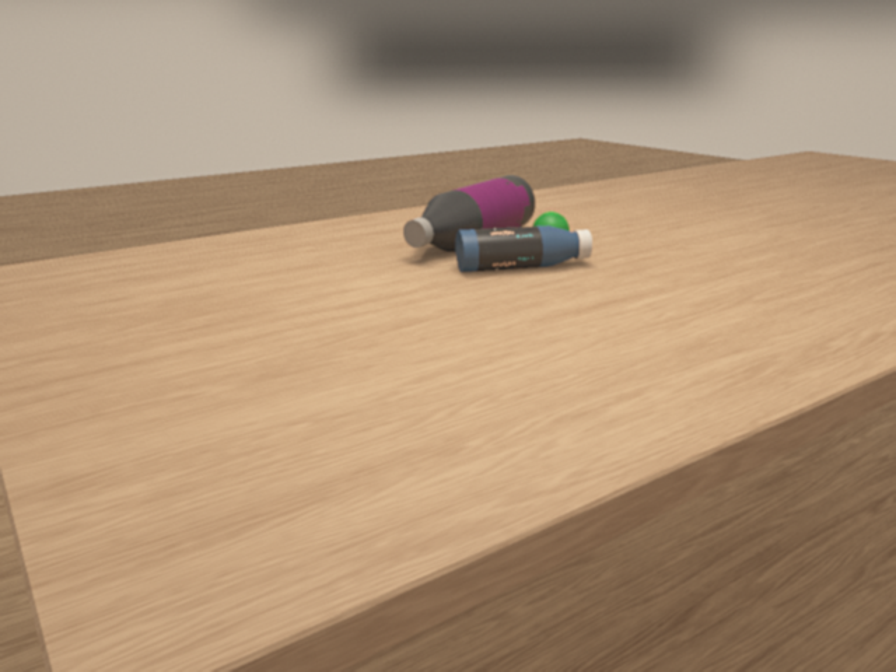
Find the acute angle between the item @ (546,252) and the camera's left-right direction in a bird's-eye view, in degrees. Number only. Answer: 11
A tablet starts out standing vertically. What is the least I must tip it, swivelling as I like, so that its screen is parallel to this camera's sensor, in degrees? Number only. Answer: 21
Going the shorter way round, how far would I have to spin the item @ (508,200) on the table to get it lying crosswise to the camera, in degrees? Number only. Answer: 55
